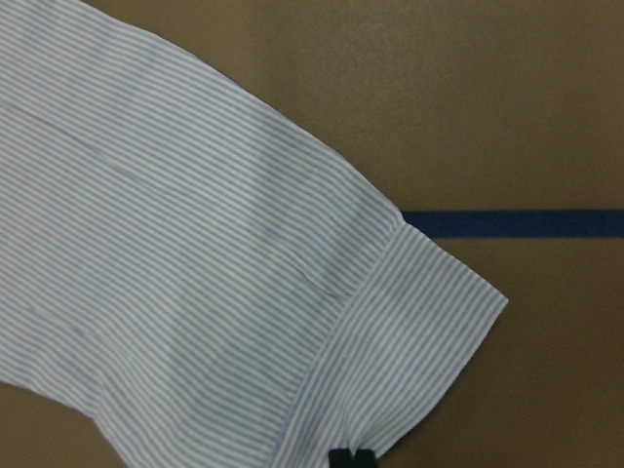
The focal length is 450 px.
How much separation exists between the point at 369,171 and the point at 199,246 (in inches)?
2.79

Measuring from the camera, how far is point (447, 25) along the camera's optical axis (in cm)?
17.0

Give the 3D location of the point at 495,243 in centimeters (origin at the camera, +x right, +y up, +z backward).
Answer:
(6.6, -0.4, -16.2)

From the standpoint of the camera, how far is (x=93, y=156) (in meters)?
0.183

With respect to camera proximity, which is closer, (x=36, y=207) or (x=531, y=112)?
(x=531, y=112)

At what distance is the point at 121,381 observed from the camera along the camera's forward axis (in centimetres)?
17.1

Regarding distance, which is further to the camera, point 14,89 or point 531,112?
point 14,89

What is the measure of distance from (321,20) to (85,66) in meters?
0.099

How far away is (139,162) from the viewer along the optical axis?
0.180 m

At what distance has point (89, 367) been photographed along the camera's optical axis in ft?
0.571

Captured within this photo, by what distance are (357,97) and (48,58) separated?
0.427ft

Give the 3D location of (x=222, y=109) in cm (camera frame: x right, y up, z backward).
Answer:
(-3.6, 4.8, -17.7)

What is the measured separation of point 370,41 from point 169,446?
16.8cm

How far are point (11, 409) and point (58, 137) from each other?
11.1 cm

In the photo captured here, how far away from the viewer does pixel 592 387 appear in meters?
0.155

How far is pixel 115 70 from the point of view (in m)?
0.184

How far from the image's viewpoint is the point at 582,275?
158 millimetres

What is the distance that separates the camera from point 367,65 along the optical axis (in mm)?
172

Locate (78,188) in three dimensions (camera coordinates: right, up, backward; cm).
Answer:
(-9.5, 1.8, -18.3)

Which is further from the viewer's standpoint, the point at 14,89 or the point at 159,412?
the point at 14,89

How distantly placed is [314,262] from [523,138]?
88 millimetres
